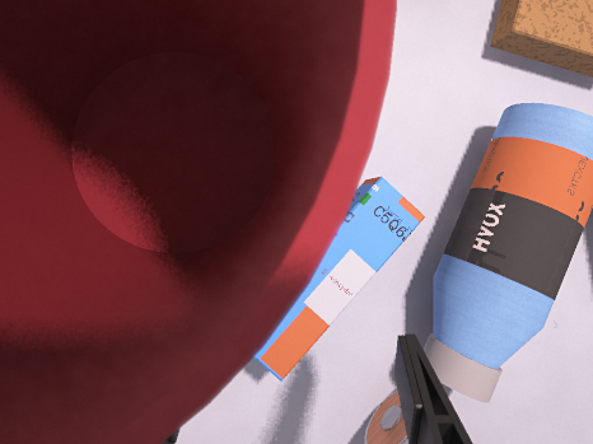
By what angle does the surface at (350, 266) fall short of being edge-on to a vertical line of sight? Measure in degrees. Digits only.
90
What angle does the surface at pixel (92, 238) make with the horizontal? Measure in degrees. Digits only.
86
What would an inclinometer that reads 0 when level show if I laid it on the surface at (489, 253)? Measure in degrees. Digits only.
42
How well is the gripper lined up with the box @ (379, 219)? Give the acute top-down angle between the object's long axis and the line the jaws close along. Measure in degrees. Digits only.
48
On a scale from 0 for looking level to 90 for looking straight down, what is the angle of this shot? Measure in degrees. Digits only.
86
